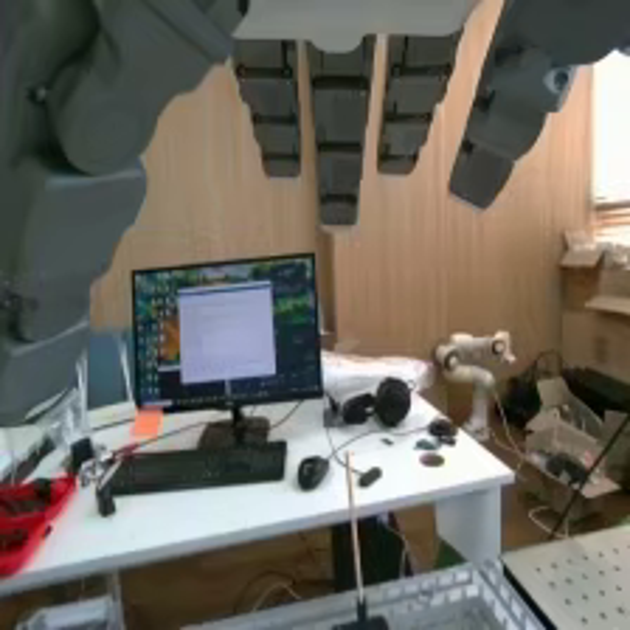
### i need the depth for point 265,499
33.3 in

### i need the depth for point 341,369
46.7 in

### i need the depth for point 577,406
86.9 in

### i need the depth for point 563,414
90.1 in

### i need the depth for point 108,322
96.1 in

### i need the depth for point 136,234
96.1 in

